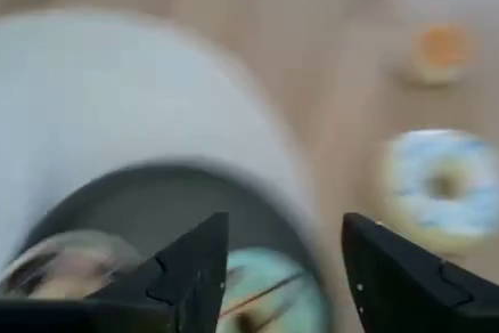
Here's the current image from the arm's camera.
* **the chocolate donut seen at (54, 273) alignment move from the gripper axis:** 0.110 meters left and 0.058 meters down
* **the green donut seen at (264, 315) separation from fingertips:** 0.090 meters
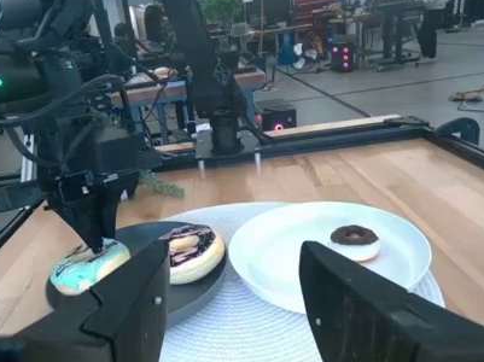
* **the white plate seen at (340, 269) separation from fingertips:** 0.031 meters
